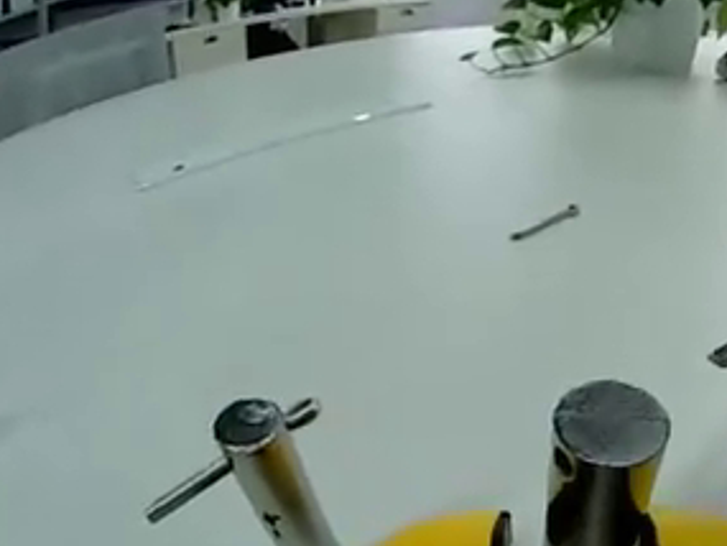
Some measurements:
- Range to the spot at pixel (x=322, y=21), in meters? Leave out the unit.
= 3.457
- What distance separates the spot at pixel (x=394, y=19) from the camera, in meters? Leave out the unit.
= 2.940
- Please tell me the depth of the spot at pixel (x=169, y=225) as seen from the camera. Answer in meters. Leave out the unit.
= 0.338
